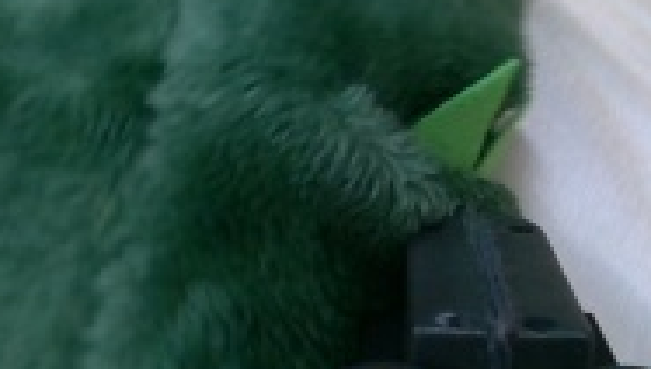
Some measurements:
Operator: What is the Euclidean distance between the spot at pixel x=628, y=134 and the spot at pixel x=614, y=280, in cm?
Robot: 2.9 cm
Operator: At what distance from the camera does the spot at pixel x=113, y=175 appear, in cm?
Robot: 9.6 cm
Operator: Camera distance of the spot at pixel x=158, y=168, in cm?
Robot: 9.4 cm
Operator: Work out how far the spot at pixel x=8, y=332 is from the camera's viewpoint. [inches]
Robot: 3.6 in
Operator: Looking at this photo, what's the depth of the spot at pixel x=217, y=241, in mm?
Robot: 91 mm
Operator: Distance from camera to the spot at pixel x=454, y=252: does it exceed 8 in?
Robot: No
